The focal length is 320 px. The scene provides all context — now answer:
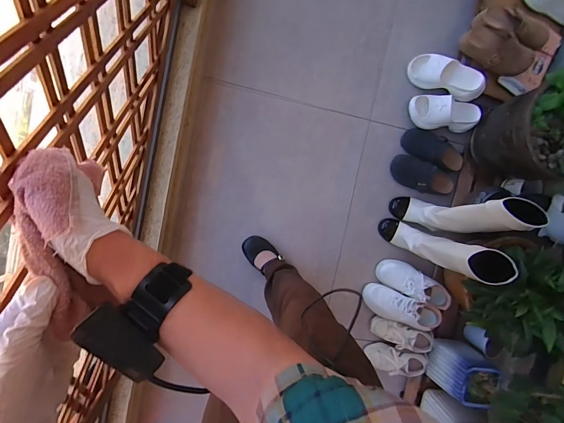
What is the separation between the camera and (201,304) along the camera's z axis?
0.275 meters

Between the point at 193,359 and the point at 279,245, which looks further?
the point at 279,245

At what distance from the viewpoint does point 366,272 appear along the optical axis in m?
1.193

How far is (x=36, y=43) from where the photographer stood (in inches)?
11.47

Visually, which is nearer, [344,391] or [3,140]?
[344,391]

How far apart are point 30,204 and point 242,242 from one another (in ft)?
2.874

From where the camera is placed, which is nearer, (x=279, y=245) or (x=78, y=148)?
(x=78, y=148)

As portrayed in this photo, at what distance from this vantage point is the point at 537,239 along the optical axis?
107.1 cm

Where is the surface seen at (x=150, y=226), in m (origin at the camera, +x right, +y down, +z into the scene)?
(-0.377, 0.043, 0.920)

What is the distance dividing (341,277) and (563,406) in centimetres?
65.7

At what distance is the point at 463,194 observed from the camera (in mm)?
1180

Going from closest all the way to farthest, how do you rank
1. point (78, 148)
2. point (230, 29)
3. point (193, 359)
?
point (193, 359) → point (78, 148) → point (230, 29)

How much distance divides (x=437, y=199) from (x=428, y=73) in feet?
1.421

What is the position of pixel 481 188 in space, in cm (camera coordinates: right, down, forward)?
(75.6, -8.7, 121.6)

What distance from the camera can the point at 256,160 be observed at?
3.693 ft

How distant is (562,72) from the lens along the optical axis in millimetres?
878

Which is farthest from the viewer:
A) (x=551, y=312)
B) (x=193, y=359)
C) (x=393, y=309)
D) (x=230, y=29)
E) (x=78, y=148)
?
(x=393, y=309)

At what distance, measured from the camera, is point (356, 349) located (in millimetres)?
511

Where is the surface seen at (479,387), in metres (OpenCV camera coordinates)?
(0.630, 0.560, 1.022)

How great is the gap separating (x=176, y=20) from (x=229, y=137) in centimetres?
37.3

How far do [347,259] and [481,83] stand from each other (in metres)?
0.715

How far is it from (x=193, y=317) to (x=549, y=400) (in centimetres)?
98.1

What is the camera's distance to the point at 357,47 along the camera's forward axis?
3.539 ft
